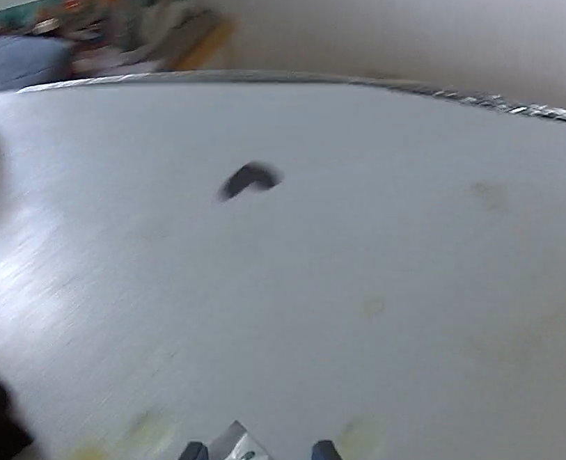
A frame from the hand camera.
The camera is separated from the spot at pixel (x=428, y=96) by 319 mm.
The camera is separated from the spot at pixel (x=371, y=74) by 1145 mm.
The camera is separated from the spot at pixel (x=226, y=122) by 319 mm.
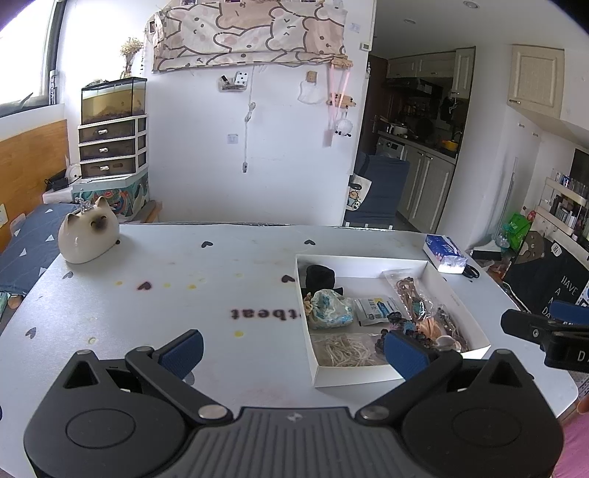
The camera is separated from the spot at pixel (x=411, y=135) by 2686 mm.
The camera is separated from the spot at pixel (x=305, y=154) by 1388 mm.
The camera is separated from the spot at pixel (x=223, y=267) by 565 mm.
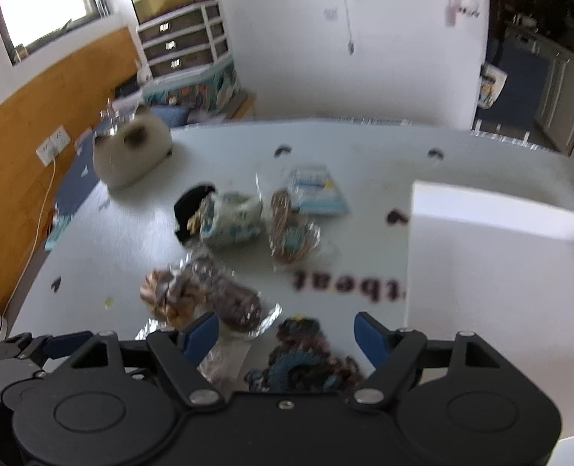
The camera is separated from the spot at pixel (x=231, y=89) by 1170 mm.
The camera is separated from the spot at pixel (x=253, y=69) by 1172 mm.
The camera is separated from the spot at pixel (x=420, y=314) by 243 mm.
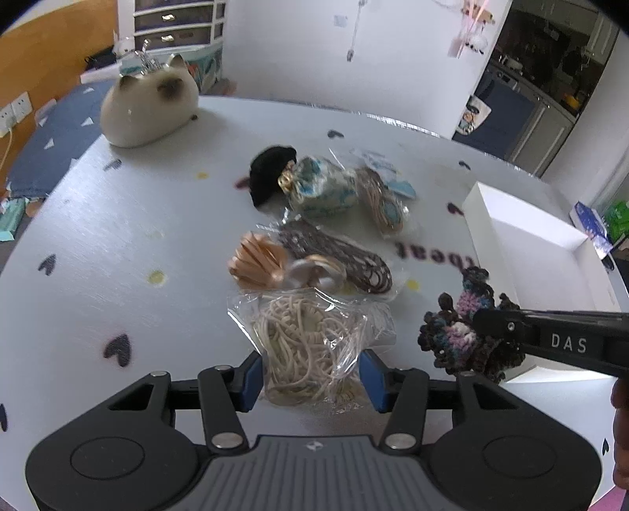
The camera is separated from the spot at pixel (x=445, y=217) by 365 mm.
The camera is separated from the spot at pixel (x=403, y=256) by 312 mm.
The camera is separated from the spot at pixel (x=111, y=195) by 294 mm.
